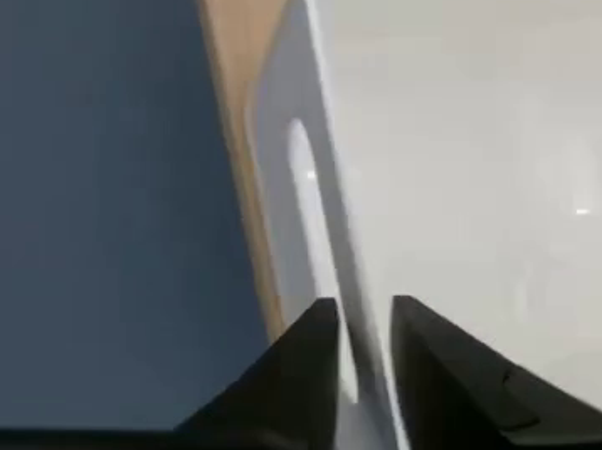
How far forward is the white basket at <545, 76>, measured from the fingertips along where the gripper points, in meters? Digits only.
0.104
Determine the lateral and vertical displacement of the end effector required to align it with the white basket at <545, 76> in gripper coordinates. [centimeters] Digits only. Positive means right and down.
+7.2, -3.7
